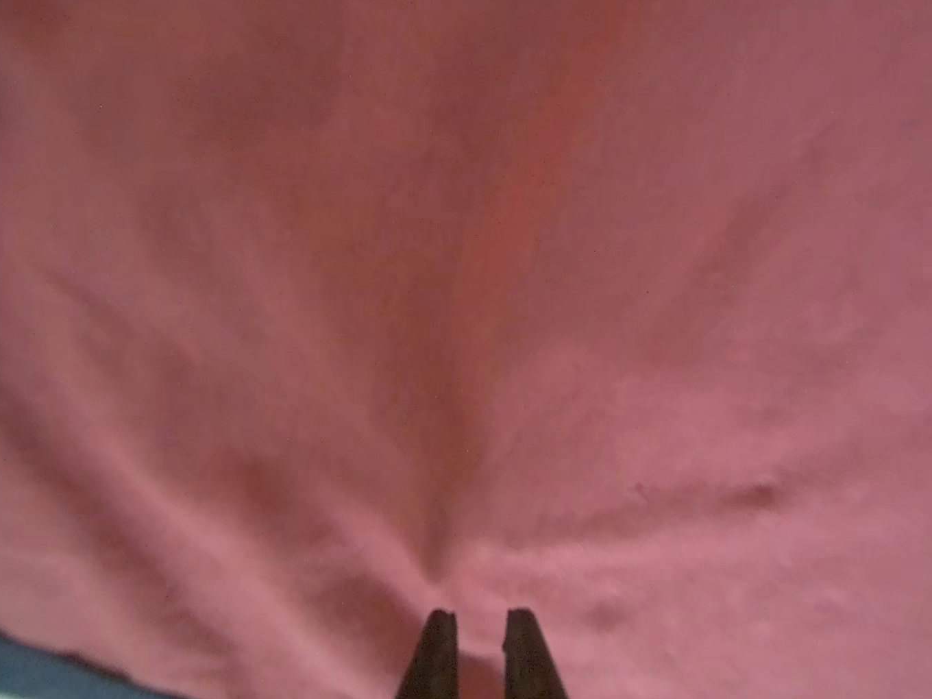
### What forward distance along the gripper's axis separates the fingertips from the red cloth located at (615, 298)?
Roughly 0.028 m

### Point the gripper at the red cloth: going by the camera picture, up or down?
Up

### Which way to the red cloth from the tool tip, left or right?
Right

